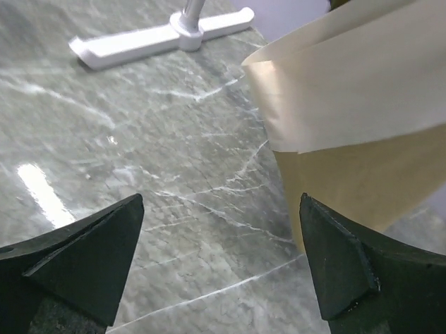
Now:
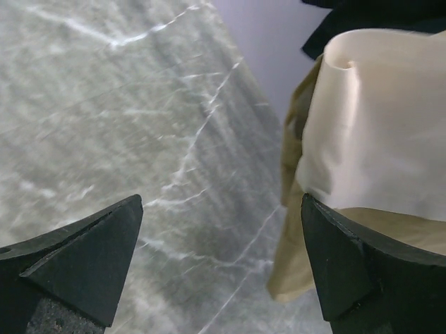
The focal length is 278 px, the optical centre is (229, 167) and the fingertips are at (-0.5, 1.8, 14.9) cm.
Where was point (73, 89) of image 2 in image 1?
[171, 125]
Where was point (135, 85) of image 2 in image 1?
[210, 119]
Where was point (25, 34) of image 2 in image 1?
[150, 103]
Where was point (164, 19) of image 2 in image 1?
[235, 76]
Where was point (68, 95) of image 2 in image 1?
[169, 129]
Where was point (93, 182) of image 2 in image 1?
[179, 173]
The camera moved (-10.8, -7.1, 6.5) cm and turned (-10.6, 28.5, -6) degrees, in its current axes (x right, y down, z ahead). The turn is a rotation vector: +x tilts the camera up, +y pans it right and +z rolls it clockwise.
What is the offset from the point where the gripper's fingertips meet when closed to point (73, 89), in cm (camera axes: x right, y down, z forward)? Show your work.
In image 1: (171, 125)
Lens distortion: small
Corrected for the turn = (171, 125) rotated by (10.6, -28.5, 6) degrees = (-6, 31)
Parallax in x = -6 - 73 = -79 px
Pixels from centre = -6 - 229 = -235 px
Depth = (focal length × move right - pixels from centre × move ahead) / parallax = (278 × (-10.8) - (-235) × 6.5) / (-79) = (-3002.4 - (-1527.5)) / (-79) = -1474.9 / (-79) = 18.7 cm
Right of the camera ≈ -10.7 cm
Down from the camera ≈ -5.3 cm
From the fingertips = (right, down, depth) - fingertips = (-10.7, -5.3, 18.7) - (-0.5, 1.8, 14.9) = (-10.2, -7.1, 3.8) cm
Between the fingers? no
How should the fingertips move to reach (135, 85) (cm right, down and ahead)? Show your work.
In image 1: (210, 119)
Lens distortion: small
Corrected for the turn = (210, 119) rotated by (10.6, -28.5, 6) degrees = (56, 38)
Parallax in x = 56 - 135 = -79 px
Pixels from centre = 56 - 229 = -173 px
Depth = (focal length × move right - pixels from centre × move ahead) / parallax = (278 × (-10.8) - (-173) × 6.5) / (-79) = (-3002.4 - (-1124.5)) / (-79) = -1877.9 / (-79) = 23.8 cm
Right of the camera = (x - centre x) × depth / focal length = (135 - 229) × 23.8 / 278 = -8.0 cm
Down from the camera = (y - centre y) × depth / focal length = (85 - 167) × 23.8 / 278 = -7.0 cm
From the fingertips = (right, down, depth) - fingertips = (-8.0, -7.0, 23.8) - (-0.5, 1.8, 14.9) = (-7.5, -8.8, 8.9) cm
Between the fingers? no
